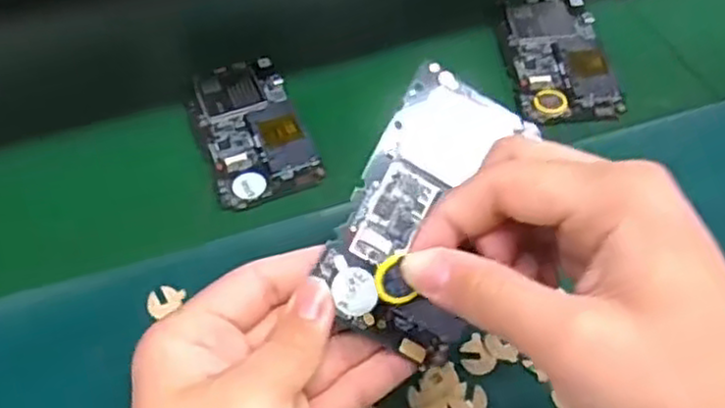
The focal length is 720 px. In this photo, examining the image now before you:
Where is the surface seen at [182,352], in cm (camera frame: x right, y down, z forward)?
(-6.3, 5.2, 25.1)

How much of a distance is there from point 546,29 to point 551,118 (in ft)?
0.28

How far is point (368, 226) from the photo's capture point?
30.3cm

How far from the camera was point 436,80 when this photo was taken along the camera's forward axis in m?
0.33

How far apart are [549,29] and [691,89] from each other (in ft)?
0.33

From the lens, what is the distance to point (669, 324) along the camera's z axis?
219 millimetres

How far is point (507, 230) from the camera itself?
0.885 feet

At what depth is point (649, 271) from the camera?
221mm

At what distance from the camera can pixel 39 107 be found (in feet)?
2.22

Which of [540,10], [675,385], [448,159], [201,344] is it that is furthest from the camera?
[540,10]

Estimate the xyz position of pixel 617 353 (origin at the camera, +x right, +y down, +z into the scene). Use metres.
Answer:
(0.077, 0.045, 0.220)

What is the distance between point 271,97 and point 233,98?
2.5 cm

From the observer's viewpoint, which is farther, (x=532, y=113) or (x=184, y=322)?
(x=532, y=113)

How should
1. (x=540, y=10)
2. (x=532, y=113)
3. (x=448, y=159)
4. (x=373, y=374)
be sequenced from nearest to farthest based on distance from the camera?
1. (x=373, y=374)
2. (x=448, y=159)
3. (x=532, y=113)
4. (x=540, y=10)

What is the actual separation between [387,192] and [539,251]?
0.07m

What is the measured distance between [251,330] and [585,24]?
0.35 m

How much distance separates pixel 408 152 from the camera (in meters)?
0.32

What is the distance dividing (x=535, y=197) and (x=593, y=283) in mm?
34

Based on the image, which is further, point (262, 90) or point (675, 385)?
point (262, 90)

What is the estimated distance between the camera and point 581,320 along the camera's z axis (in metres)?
0.22

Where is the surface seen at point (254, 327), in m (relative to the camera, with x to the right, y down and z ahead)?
(-0.042, 0.048, 0.281)

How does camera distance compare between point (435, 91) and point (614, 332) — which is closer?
point (614, 332)

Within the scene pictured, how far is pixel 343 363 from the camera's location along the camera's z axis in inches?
11.52
